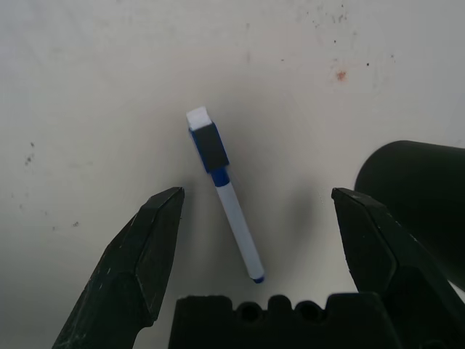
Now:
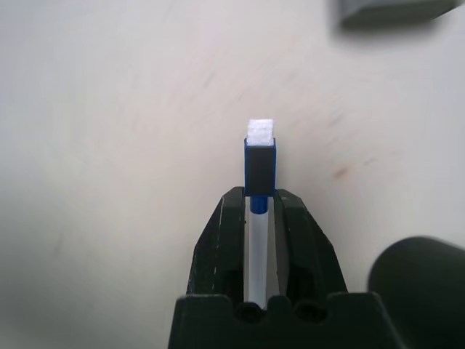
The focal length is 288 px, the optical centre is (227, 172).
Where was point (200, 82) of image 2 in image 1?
out of view
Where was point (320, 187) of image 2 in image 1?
[322, 89]
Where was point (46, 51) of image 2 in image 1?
out of view
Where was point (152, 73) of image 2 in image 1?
out of view
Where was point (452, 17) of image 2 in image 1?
out of view
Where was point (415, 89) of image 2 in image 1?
out of view
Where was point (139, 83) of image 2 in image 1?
out of view
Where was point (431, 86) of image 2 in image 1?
out of view
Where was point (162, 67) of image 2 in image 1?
out of view
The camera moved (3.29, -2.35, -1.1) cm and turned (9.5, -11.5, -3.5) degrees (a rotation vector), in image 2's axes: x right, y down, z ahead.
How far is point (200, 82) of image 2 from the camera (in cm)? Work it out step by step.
In image 1: out of view, so can't triangulate
Depth ~ 14.7 cm
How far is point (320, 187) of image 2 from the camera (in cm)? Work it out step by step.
In image 1: (322, 89)
Lens distortion: small
Corrected for the turn = (322, 89) rotated by (-9.5, 11.5, 3.5) degrees = (391, 142)
Parallax in x = 391 - 320 = 71 px
Pixels from centre = 391 - 227 = 164 px
Depth = (focal length * move right - pixels from centre * move ahead) / parallax = (288 * 3.29 - 164 * (-1.1)) / 71 = (947.52 - (-180.4)) / 71 = 1127.92 / 71 = 15.9 cm
